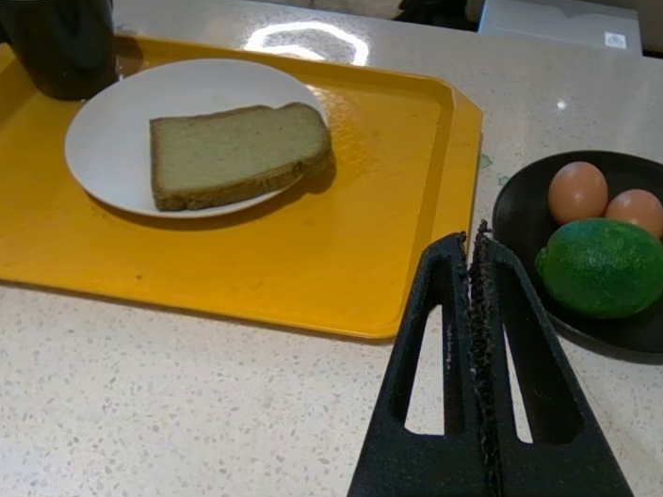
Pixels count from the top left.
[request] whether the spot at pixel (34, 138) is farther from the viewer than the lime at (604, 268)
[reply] Yes
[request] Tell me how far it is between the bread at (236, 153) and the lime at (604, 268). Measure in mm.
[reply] Approx. 282mm
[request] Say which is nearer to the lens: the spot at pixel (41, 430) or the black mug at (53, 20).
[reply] The spot at pixel (41, 430)
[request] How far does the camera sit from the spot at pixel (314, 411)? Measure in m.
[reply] Approx. 0.366m
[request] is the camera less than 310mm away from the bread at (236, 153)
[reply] No
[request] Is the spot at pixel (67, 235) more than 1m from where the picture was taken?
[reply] No
